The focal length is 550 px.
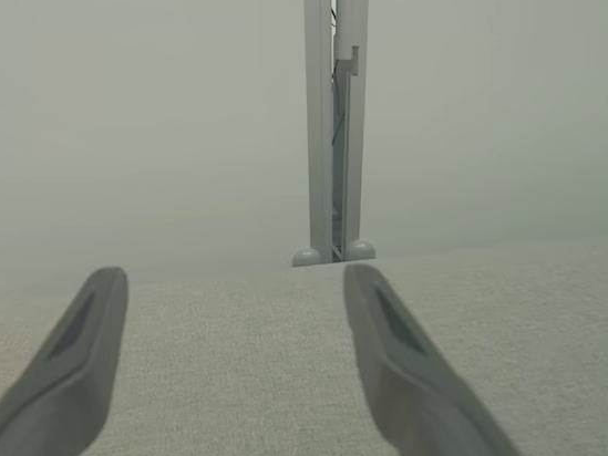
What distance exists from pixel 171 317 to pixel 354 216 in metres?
0.415

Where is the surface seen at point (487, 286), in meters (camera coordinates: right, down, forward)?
(0.134, 0.043, 0.420)

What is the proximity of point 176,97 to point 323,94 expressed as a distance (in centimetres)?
18.1

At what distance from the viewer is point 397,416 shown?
0.272 ft

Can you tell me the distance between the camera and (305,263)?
77.4cm

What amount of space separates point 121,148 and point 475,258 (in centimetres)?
43.2

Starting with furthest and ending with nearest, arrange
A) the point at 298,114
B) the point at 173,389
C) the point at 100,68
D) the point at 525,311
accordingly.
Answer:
the point at 298,114
the point at 100,68
the point at 525,311
the point at 173,389

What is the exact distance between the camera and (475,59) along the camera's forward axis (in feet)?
2.282

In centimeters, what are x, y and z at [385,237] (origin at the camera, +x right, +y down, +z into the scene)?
(11.4, 1.4, 79.2)

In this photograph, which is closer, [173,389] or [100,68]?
[173,389]

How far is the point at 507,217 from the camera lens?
2.637 ft

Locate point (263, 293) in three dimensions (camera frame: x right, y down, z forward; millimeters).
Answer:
(-32, 51, 423)

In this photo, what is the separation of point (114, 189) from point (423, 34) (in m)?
0.429

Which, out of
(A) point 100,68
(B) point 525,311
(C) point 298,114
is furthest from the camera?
(C) point 298,114

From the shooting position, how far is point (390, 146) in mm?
731

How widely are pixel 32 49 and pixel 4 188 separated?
0.183 metres

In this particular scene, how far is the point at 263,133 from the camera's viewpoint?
2.248 feet

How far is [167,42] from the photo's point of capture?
2.025 ft

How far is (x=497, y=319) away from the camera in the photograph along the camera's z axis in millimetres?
375

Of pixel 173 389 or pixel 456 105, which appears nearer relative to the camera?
pixel 173 389

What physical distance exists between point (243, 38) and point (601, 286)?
442mm

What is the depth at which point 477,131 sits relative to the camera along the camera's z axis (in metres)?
0.739

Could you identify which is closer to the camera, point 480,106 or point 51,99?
point 51,99
